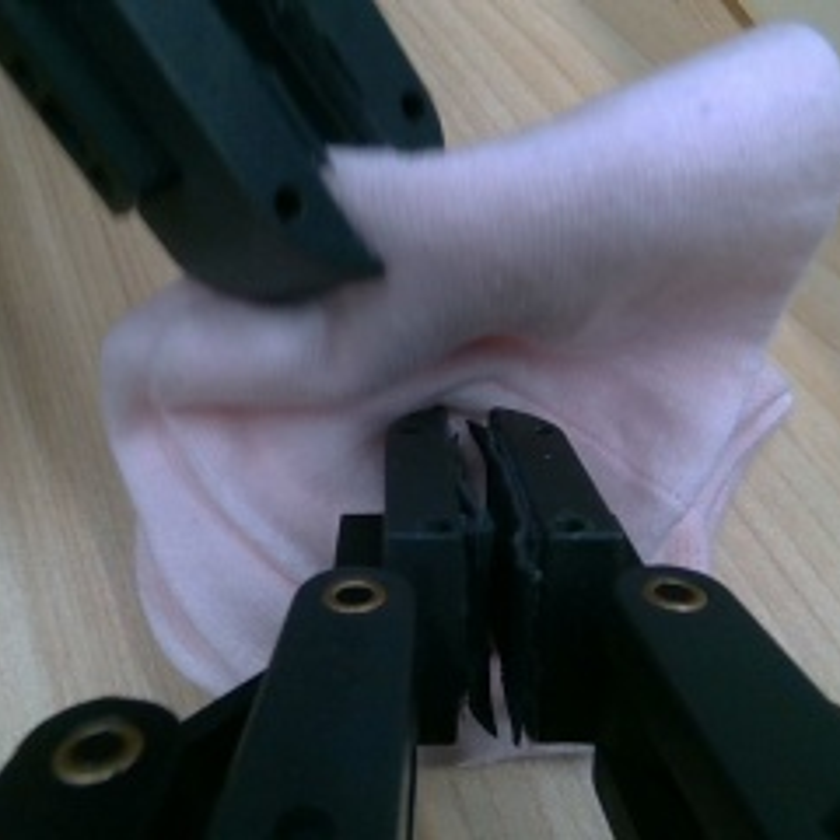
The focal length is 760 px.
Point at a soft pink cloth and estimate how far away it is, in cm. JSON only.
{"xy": [596, 243], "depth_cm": 7.0}
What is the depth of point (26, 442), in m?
0.118
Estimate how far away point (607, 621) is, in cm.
6.1
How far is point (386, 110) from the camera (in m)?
0.074
